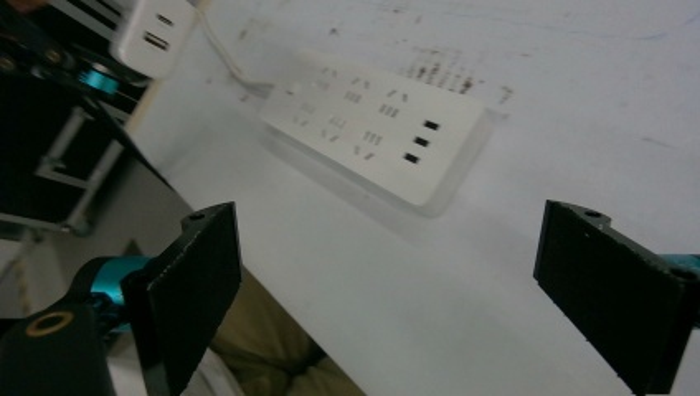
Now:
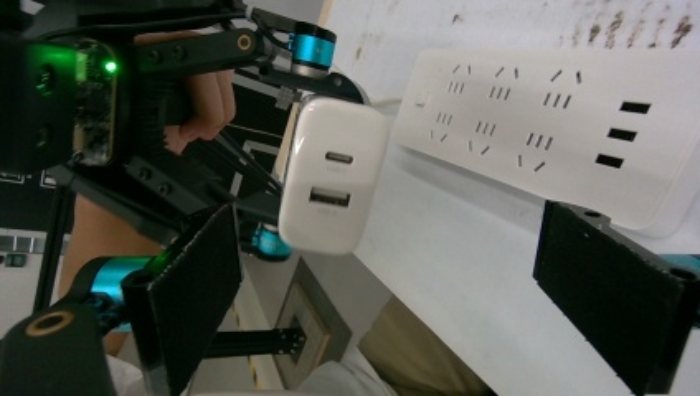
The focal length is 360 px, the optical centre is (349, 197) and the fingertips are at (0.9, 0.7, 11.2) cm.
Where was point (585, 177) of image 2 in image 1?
[396, 168]
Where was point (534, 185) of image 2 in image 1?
[363, 170]
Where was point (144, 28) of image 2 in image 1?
out of view
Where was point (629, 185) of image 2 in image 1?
[420, 177]
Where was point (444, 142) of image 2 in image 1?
[304, 127]
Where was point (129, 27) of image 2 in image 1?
out of view
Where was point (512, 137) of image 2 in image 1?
[355, 132]
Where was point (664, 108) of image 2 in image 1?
[447, 129]
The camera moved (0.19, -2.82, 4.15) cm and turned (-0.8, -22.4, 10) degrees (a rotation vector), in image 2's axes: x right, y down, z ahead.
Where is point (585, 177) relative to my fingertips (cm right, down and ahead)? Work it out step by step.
In image 1: (396, 168)
Lens distortion: small
With the camera's turn undone = (396, 168) rotated by (0.8, 22.4, -10) degrees = (547, 136)
Shift in y = 136 − 177 = -41 px
Pixels from centre = 136 − 197 = -61 px
Depth = (focal length × move down − pixels from centre × move ahead) / shift = (360 × (-2.82) − (-61) × 4.15) / (-41) = (-1015.2 − (-253.15)) / (-41) = -762.05 / (-41) = 18.6 cm
Right of the camera ≈ 12.3 cm
Down from the camera ≈ -1.1 cm
From the fingertips = (right, down, depth) − fingertips = (12.3, -1.1, 18.6) − (0.9, 0.7, 11.2) = (11.4, -1.8, 7.4) cm
Is that point where the fingertips would close? no
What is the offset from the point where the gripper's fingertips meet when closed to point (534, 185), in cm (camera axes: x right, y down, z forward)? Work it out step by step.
In image 1: (363, 170)
Lens distortion: small
With the camera's turn undone = (363, 170) rotated by (0.8, 22.4, -10) degrees = (507, 147)
Shift in y = 147 − 185 = -38 px
Pixels from centre = 147 − 197 = -50 px
Depth = (focal length × move down − pixels from centre × move ahead) / shift = (360 × (-2.82) − (-50) × 4.15) / (-38) = (-1015.2 − (-207.5)) / (-38) = -807.7 / (-38) = 21.3 cm
Right of the camera = (x − centre x) × depth / focal length = (534 − 349) × 21.3 / 360 = 10.9 cm
Down from the camera = (y − centre y) × depth / focal length = (185 − 197) × 21.3 / 360 = -0.7 cm
From the fingertips = (right, down, depth) − fingertips = (10.9, -0.7, 21.3) − (0.9, 0.7, 11.2) = (10.0, -1.4, 10.1) cm
Is that point where the fingertips would close? no
